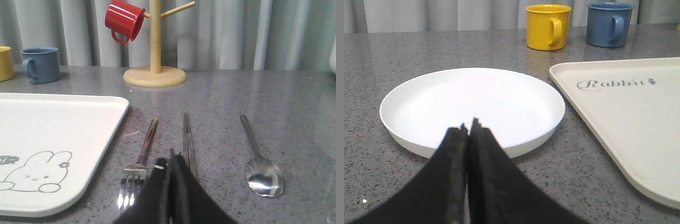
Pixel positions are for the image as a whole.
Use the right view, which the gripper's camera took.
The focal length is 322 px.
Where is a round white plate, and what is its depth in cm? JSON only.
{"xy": [473, 106], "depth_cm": 35.9}
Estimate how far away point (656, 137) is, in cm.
28.6
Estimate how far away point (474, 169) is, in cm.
10.0
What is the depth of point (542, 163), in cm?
26.1
